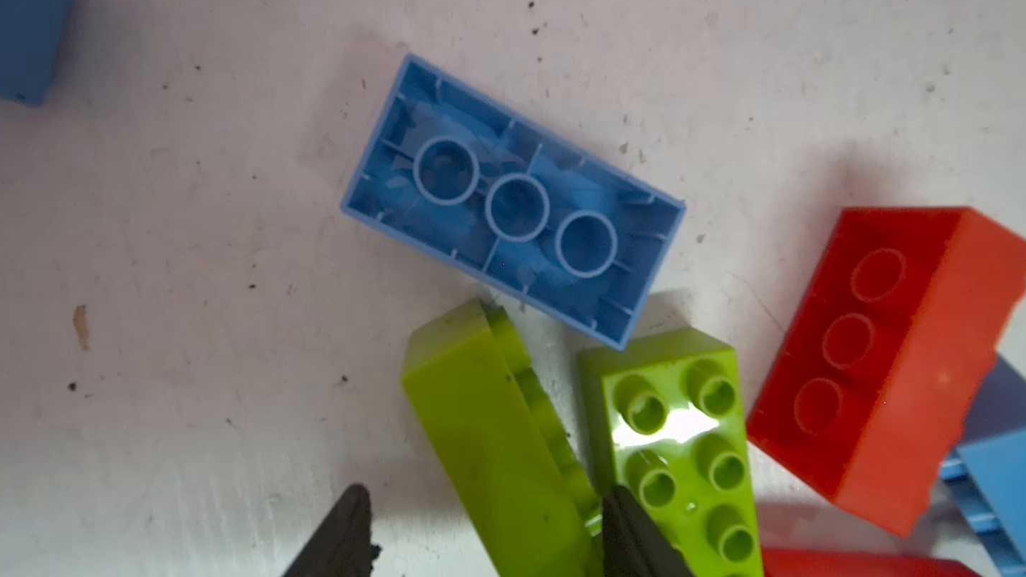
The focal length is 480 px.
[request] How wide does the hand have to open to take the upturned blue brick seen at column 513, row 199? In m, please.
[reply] roughly 0.031 m
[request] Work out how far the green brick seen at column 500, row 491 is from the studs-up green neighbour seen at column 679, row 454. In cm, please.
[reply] roughly 4.3 cm
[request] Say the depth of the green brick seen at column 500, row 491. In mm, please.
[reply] roughly 92 mm
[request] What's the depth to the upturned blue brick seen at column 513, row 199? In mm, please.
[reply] roughly 102 mm
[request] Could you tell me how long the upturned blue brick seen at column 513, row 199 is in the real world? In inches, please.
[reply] roughly 2.5 in
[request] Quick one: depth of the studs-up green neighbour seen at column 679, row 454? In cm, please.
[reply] roughly 10.7 cm
